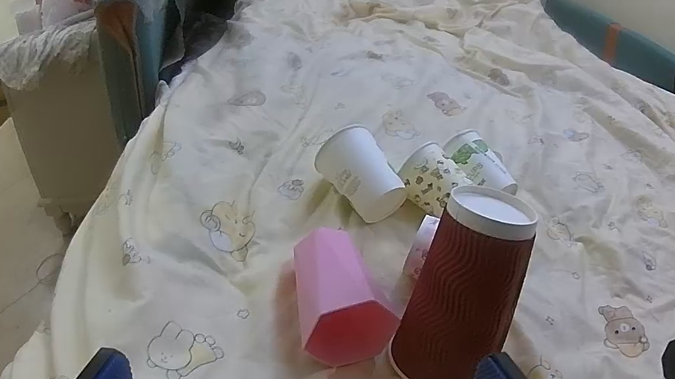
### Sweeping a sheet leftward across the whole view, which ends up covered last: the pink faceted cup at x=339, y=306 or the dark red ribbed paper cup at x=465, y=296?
the pink faceted cup

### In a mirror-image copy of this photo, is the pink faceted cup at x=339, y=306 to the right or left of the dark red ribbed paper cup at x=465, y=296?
right

